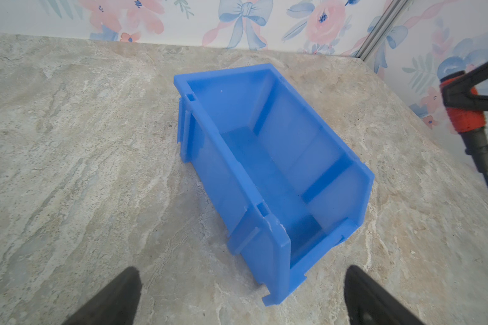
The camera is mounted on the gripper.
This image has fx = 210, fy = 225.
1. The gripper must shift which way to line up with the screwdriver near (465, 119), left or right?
right
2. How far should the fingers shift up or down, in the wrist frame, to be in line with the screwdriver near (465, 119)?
3.8cm up
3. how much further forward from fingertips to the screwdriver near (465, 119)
9.4cm
